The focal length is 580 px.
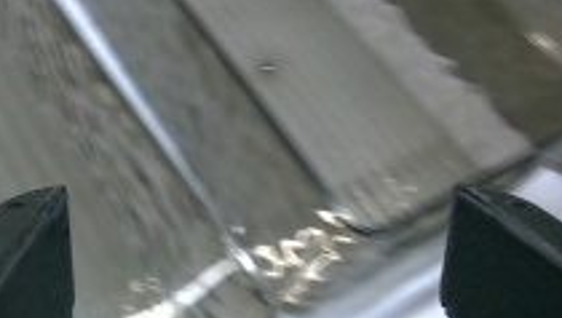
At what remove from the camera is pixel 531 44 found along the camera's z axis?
287 mm

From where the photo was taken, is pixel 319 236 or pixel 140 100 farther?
pixel 140 100

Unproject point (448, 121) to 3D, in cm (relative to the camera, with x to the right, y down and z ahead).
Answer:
(9.2, -2.1, 33.8)

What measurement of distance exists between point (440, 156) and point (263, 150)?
0.14 meters

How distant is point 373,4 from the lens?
35.6cm

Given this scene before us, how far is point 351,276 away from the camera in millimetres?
237

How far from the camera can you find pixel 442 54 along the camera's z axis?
328 millimetres

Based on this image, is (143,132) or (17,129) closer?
(143,132)

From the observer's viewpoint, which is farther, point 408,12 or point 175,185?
point 408,12

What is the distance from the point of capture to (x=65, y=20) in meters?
0.21

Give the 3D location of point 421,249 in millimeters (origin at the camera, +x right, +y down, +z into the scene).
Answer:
(67, 44, 288)

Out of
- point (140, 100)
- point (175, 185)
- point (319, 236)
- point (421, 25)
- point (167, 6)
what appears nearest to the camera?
point (175, 185)

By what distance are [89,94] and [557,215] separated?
0.832 ft

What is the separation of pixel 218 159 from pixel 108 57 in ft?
0.34

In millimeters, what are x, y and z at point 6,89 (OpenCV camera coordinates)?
(-133, -34, 270)

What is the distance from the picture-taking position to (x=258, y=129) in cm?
21.4

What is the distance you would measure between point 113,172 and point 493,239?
0.17m

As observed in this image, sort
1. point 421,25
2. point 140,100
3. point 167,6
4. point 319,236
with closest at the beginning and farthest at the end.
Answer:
point 319,236, point 167,6, point 140,100, point 421,25

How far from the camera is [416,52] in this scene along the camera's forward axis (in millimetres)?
342

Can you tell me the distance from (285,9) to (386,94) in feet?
0.27

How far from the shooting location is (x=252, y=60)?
33.2cm

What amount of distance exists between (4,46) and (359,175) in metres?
0.19

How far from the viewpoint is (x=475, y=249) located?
9.6 cm
